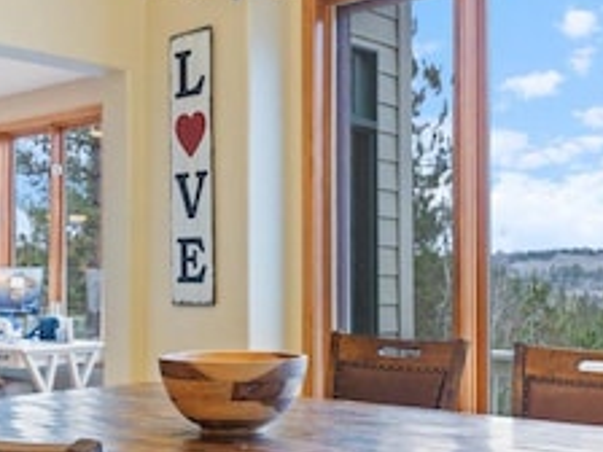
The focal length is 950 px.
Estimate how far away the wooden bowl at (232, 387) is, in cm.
178.0
